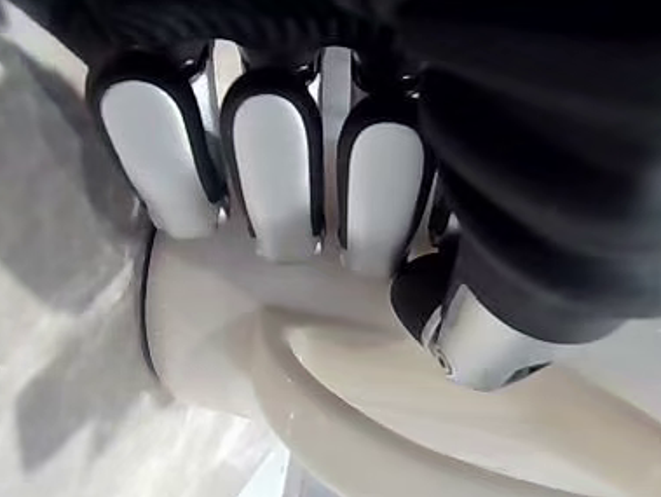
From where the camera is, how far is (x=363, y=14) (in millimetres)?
71

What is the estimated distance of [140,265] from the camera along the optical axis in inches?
5.45

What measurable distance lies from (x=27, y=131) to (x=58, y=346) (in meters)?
0.045

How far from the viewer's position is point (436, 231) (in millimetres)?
105

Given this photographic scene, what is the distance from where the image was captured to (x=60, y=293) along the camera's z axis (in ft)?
0.365

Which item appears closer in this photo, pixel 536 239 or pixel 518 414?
pixel 536 239

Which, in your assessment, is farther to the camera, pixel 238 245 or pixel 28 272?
pixel 238 245

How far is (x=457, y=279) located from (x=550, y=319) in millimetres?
17

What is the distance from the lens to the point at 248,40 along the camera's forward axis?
8.1cm

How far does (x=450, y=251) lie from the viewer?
10.2 centimetres

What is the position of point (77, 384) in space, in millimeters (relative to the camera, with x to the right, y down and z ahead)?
(-57, 31, 122)

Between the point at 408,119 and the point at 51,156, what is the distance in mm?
69

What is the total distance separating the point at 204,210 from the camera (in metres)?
0.112

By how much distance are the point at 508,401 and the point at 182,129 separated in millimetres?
90

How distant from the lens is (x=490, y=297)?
7.9 cm

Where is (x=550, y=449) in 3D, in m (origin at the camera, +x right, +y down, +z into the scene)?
(0.048, 0.044, 0.113)

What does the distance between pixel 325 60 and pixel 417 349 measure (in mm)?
67

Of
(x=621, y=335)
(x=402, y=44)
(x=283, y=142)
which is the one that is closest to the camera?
(x=402, y=44)

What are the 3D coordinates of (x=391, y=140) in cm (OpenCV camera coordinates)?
(1.0, -1.7, 8.5)

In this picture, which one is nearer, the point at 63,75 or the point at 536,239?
the point at 536,239

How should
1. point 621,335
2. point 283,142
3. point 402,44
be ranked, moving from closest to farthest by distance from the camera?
point 402,44 < point 283,142 < point 621,335

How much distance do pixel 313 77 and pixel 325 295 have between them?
5.3 cm

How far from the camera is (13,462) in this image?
0.108m
